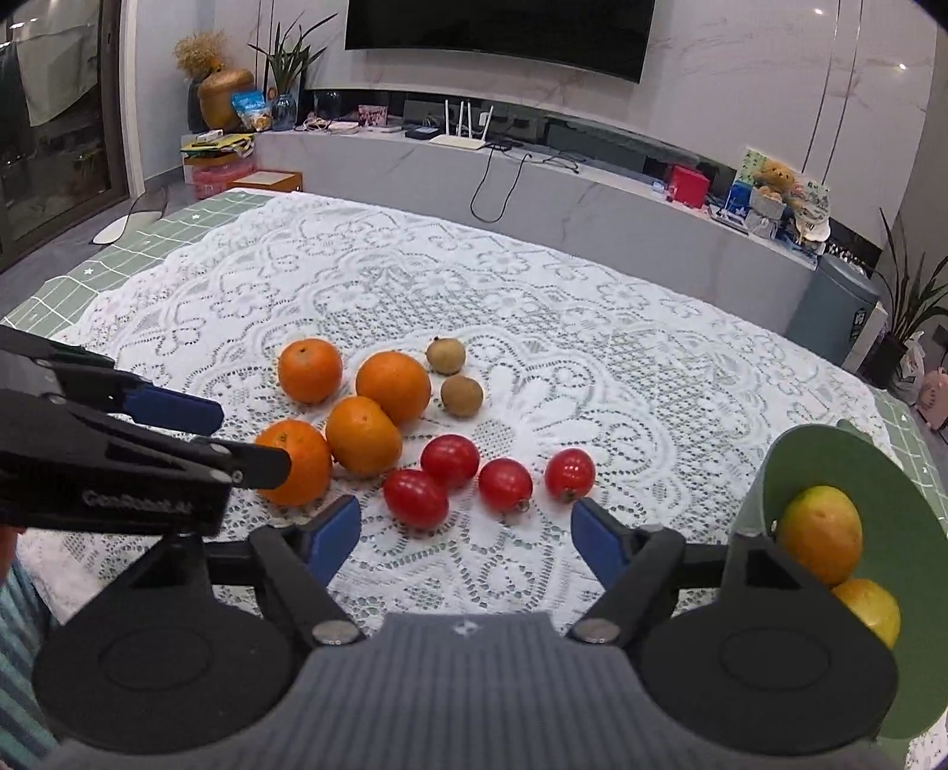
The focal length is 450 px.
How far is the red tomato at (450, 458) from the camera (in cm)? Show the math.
Actual size ≈ 3.1 cm
Opposite edges: (429, 442), (474, 476)
Apparent size = sqrt((474 - 429)^2 + (476 - 442)^2) = 56 px
Distance from the camera = focal length * actual size / apparent size = 450 * 3.1 / 56 = 24.9 cm
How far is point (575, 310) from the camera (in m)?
0.417
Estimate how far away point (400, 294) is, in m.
0.400
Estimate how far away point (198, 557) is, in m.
0.074
